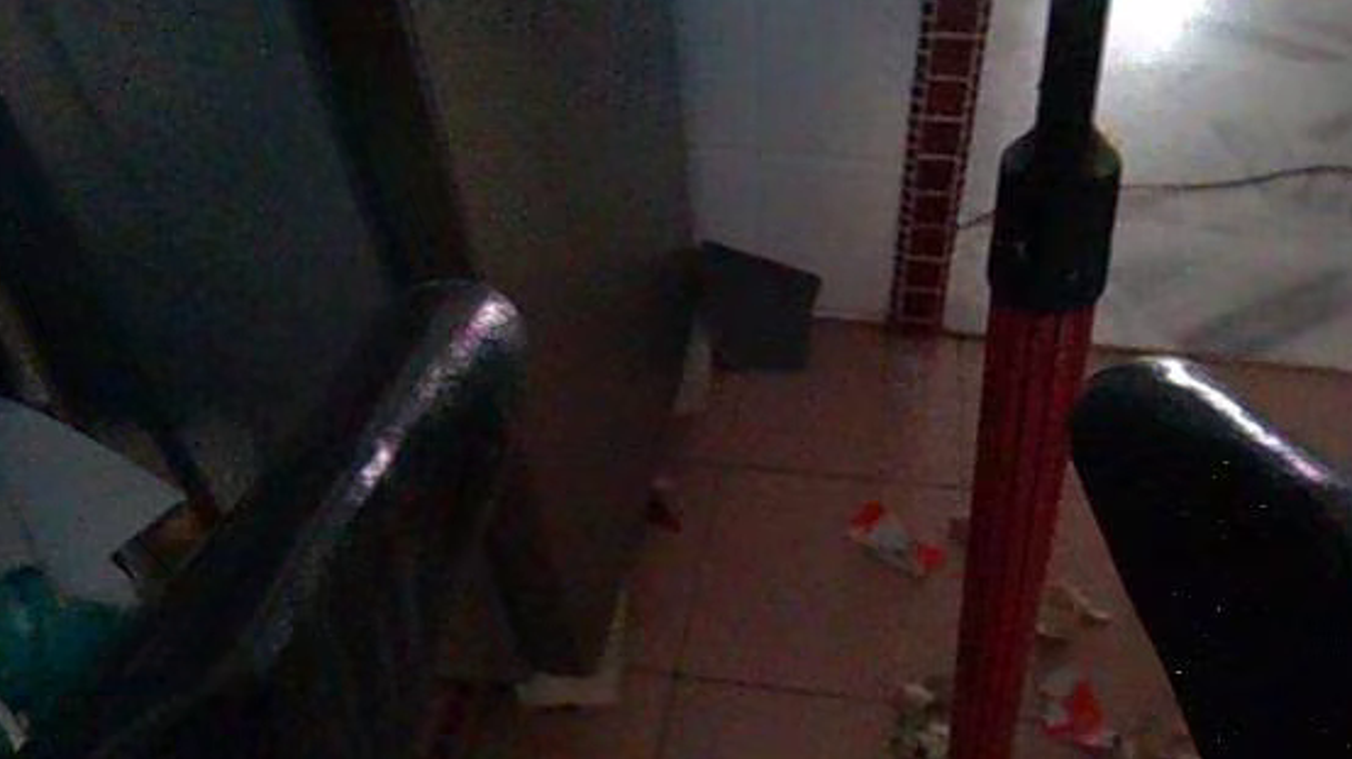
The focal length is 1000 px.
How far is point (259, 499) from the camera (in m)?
0.069
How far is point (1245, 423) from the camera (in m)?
0.086
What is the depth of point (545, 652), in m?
0.856
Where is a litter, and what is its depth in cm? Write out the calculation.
Location: (877, 528)
Opposite edges: (855, 513), (932, 573)
Span in the image = √((932 - 855)² + (573 - 513)²) = 98 px
Actual span ≈ 10.6 cm
Distance = focal length × actual span / span in the image = 1000 × 10.6 / 98 = 108.2 cm
